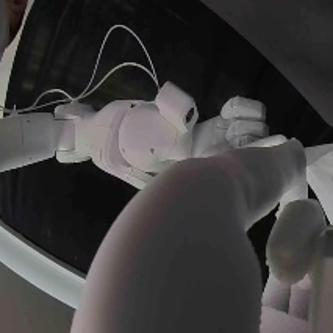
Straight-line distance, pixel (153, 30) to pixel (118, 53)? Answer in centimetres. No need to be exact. 20
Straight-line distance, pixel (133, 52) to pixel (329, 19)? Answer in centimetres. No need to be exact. 98
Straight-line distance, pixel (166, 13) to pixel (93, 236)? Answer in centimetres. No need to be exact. 122
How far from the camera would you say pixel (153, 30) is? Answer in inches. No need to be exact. 41
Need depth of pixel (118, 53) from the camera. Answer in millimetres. 1075
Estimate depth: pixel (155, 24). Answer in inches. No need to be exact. 40
